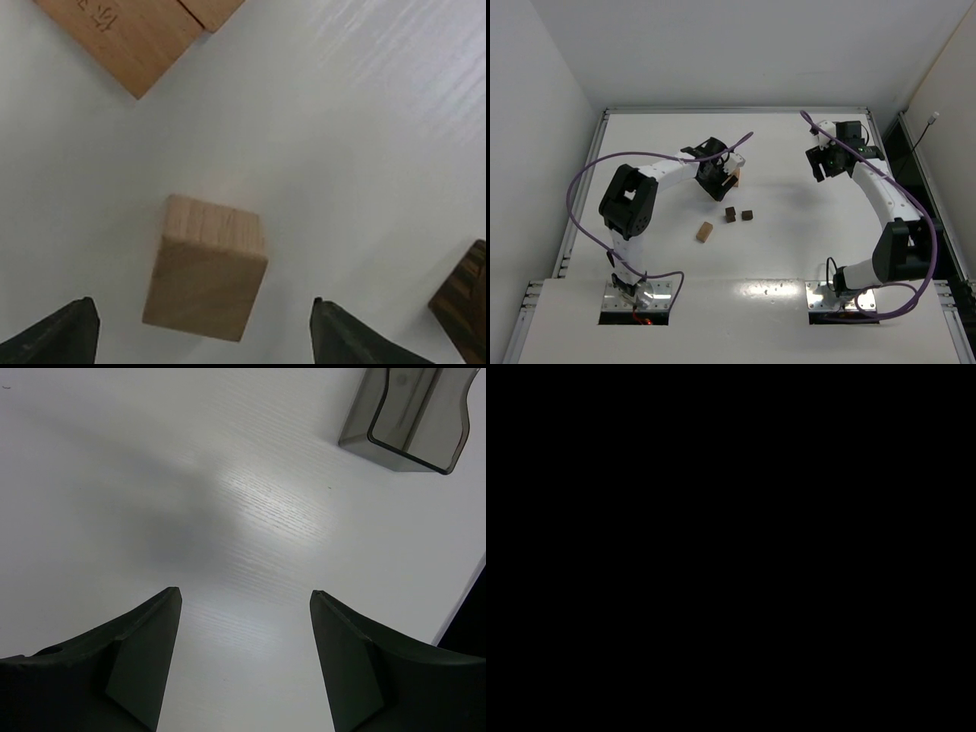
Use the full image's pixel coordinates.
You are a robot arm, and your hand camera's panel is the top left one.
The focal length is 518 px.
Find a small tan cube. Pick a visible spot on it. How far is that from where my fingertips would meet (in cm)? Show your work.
Where the fingertips would meet: at (201, 312), depth ~ 14.9 cm
Small tan cube: at (206, 267), depth ~ 14.1 cm
Ahead = object depth - fingertip depth = 14.1 - 14.9 = -0.8 cm
Right of the fingertips ~ 0.2 cm
Down from the fingertips ~ -1.3 cm
Distance = sqrt(ahead**2 + right**2 + down**2) = sqrt((-0.8)**2 + 0.2**2 + (-1.3)**2) = 1.5 cm
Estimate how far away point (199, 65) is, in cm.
14.4
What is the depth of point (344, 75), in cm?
14.6
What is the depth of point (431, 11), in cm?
13.9
